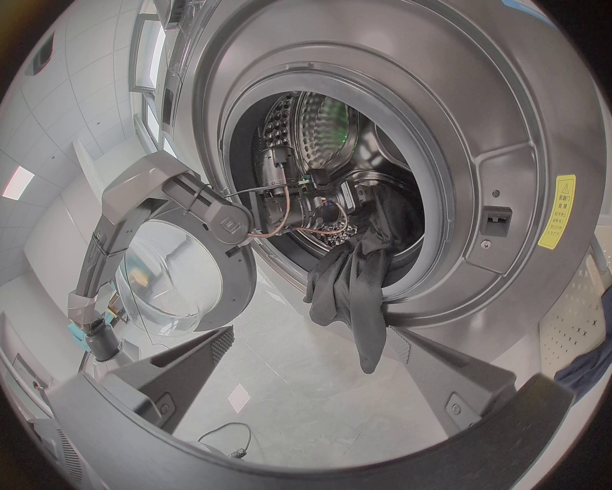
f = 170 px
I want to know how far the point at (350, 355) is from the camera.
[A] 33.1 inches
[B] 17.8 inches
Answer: B
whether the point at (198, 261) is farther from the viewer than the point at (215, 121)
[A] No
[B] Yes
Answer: B
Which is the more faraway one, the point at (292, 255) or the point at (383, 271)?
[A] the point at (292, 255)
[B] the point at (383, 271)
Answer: A
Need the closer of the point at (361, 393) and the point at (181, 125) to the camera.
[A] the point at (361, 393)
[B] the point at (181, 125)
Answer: B
